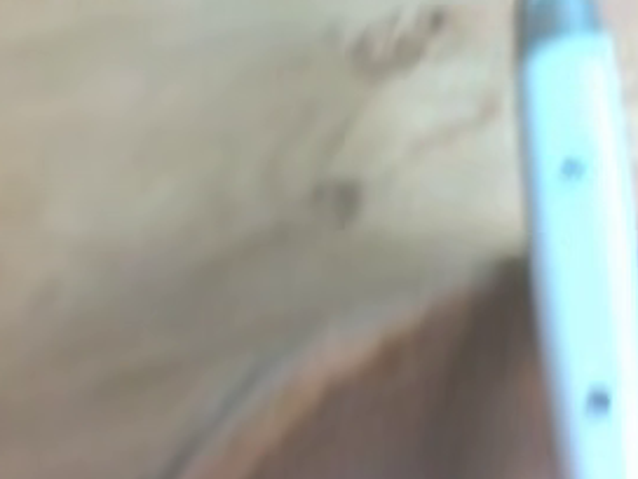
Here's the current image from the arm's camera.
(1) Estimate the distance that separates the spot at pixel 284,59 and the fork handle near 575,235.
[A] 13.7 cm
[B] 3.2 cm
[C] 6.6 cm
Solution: A
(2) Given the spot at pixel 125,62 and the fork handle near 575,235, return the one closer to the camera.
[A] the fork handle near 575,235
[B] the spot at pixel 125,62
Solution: A
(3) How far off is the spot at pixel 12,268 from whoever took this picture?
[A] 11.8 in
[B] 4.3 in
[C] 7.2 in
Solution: A
